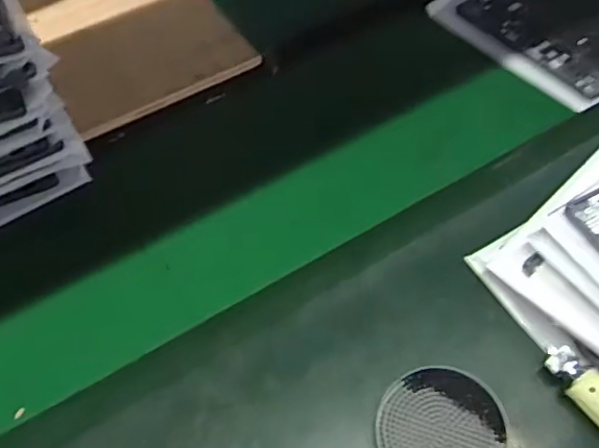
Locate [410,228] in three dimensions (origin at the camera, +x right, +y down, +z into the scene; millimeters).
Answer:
(118, 5, 618)

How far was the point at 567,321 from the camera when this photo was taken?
0.533m

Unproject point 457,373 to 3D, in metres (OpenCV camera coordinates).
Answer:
(0.146, 0.138, 0.529)

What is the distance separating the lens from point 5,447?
1.730ft

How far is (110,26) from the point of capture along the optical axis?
85.5 centimetres

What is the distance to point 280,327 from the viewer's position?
564mm

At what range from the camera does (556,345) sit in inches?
21.30

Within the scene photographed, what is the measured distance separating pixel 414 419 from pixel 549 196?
286mm

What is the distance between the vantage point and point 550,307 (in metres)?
0.543

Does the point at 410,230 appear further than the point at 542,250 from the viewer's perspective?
Yes

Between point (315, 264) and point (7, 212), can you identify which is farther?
point (7, 212)

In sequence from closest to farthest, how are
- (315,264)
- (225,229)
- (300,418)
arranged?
(300,418), (315,264), (225,229)

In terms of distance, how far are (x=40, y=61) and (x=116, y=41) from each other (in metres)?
0.271

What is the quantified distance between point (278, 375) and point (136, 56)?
50.2cm

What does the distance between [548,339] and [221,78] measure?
1.642 ft

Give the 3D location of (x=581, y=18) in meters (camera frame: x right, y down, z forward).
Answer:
(0.388, -0.282, 0.810)

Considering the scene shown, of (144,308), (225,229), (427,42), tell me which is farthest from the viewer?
(427,42)

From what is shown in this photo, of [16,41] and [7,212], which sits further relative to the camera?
[7,212]

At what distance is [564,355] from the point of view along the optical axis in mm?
512

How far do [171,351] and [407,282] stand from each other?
238 millimetres

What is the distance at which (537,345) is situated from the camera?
55.0cm

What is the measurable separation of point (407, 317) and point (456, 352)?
5.9cm

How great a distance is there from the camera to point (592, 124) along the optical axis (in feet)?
2.206
